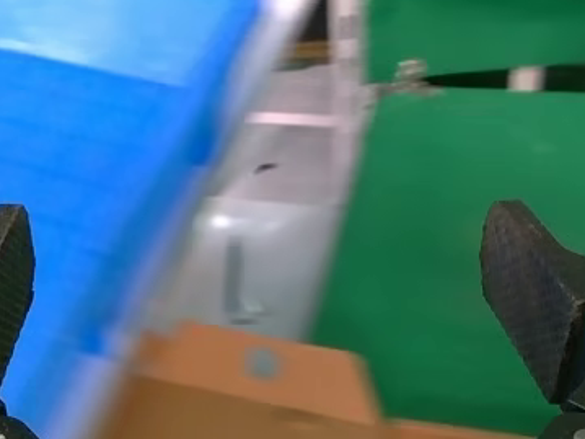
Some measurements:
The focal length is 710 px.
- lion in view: Nope
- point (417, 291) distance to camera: 67 centimetres
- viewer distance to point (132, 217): 26 centimetres
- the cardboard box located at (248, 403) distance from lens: 49 centimetres
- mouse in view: Nope
